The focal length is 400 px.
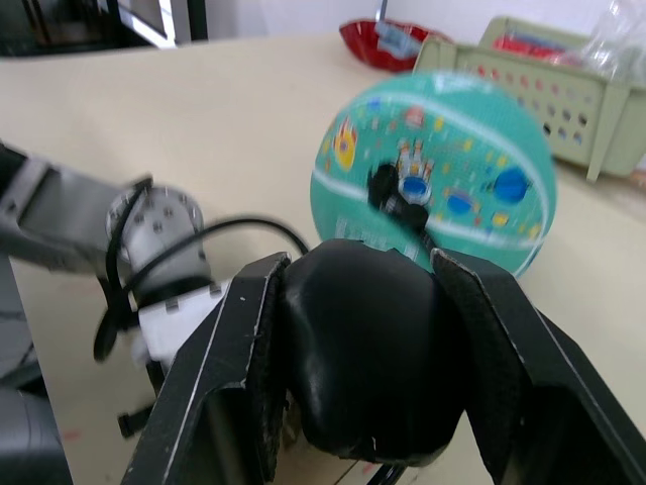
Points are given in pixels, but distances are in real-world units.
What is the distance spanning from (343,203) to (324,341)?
0.651ft

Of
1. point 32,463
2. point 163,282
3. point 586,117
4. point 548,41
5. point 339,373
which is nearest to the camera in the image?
point 339,373

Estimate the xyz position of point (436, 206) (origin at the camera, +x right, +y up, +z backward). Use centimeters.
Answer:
(6.6, 2.0, -23.4)

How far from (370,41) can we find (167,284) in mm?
721

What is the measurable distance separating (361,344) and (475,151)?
194mm

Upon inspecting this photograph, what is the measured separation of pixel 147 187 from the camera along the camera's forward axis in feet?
0.82

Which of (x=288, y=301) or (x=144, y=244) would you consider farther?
(x=144, y=244)

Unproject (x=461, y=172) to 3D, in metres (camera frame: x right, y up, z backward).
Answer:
(0.080, 0.040, -0.231)

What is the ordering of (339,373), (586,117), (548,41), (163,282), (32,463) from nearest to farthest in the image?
1. (339,373)
2. (163,282)
3. (32,463)
4. (586,117)
5. (548,41)

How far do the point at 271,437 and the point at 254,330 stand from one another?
0.061 feet

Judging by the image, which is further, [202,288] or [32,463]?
[32,463]

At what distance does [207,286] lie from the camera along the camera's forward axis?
0.24 metres

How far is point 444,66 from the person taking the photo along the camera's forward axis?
0.53 m

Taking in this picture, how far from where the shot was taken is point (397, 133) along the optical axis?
243mm

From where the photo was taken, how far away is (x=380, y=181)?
0.786ft

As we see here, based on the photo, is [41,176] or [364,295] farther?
[41,176]

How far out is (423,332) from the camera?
0.07 m

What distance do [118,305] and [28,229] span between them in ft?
0.22

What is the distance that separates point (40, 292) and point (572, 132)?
22.69 inches

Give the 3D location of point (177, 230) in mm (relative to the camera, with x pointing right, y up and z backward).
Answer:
(-90, 5, -241)

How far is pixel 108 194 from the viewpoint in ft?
0.82

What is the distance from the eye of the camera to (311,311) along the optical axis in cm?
7.0

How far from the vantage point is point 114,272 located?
0.24 meters
